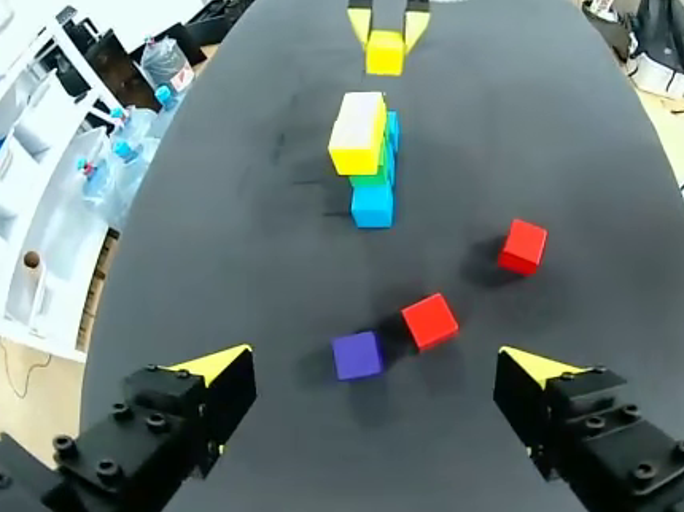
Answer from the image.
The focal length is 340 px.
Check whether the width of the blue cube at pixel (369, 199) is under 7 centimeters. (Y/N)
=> Y
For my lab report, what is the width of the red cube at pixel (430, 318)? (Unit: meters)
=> Around 0.031 meters, I'd say.
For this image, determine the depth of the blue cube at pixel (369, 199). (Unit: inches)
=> It's 10.7 inches away.
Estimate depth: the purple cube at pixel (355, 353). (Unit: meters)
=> Depth: 0.220 meters.
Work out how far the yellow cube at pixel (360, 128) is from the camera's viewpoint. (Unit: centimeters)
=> It's about 23.4 centimeters away.
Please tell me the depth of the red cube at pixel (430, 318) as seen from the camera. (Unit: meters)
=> 0.225 meters.
